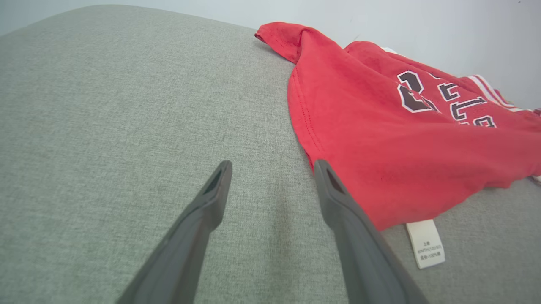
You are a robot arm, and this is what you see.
the spot at pixel (x=168, y=44) depth ... 25 centimetres
the spot at pixel (x=122, y=58) z-depth ... 21 centimetres
the spot at pixel (x=56, y=165) camera depth ... 13 centimetres
measured distance the spot at pixel (x=173, y=134) to the spot at pixel (x=56, y=165) ... 8 centimetres
the spot at pixel (x=318, y=294) camera depth ... 12 centimetres
